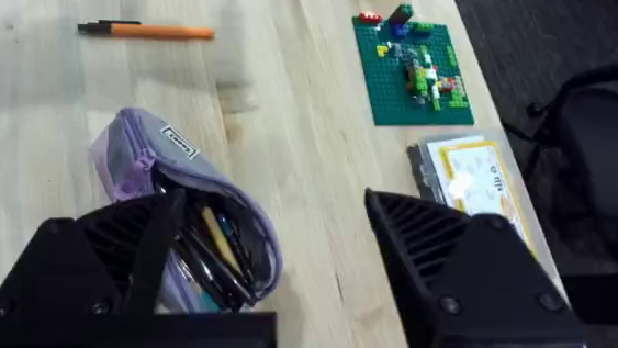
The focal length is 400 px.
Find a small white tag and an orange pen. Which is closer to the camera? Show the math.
Small white tag: pixel (170, 132), depth ≈ 36.6 cm
Orange pen: pixel (104, 27), depth ≈ 43.3 cm
Compare the depths: 36.6 < 43.3
Closer: small white tag
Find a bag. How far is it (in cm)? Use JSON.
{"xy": [148, 159], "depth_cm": 31.2}
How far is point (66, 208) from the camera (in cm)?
37.5
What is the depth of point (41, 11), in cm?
42.7
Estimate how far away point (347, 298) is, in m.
0.430
